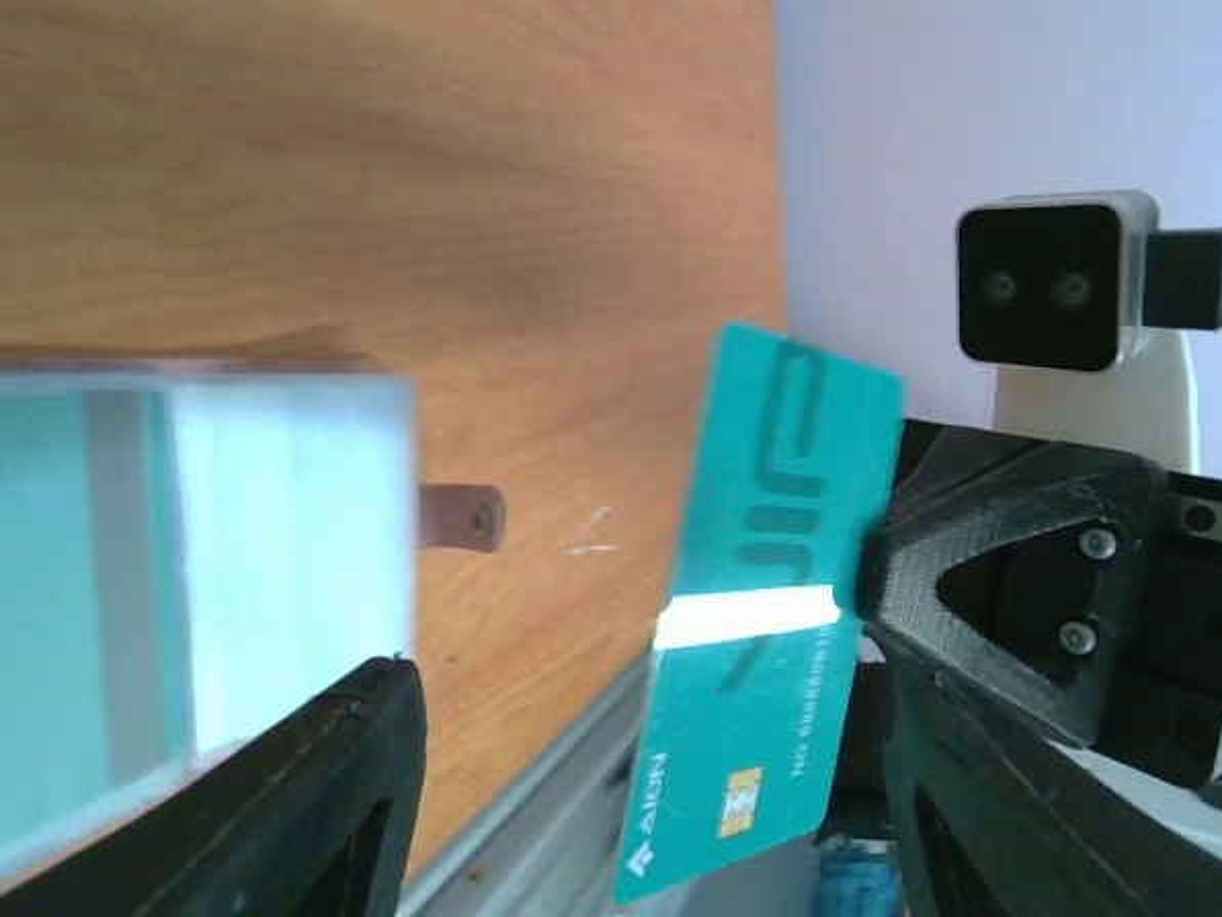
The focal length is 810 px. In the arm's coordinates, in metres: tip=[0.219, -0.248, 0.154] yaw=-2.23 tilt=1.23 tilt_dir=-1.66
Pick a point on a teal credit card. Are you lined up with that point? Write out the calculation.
Teal credit card: pixel (759, 630)
Going straight down, the gripper lands: left of the picture
Offset right in the picture ~ 0.037 m
Offset up in the picture ~ 0.003 m
Picture right, in the arm's axes = (cos(yaw), sin(yaw)) = (cos(-2.23), sin(-2.23)) = (-0.612, -0.790)
Picture up, in the arm's axes = (-sin(yaw), cos(yaw)) = (0.790, -0.612)
Move = offset right * picture right + offset up * picture up = 0.037 * (-0.612, -0.790) + 0.003 * (0.790, -0.612) = (-0.020, -0.031) m
Goal = tip + move = (0.219, -0.248) + (-0.020, -0.031) = (0.199, -0.279) m
Length of the move = sqrt((-0.020)**2 + (-0.031)**2) = 0.037 m
Lined up (within 0.02 m)? 0.037 >= 0.02, so no
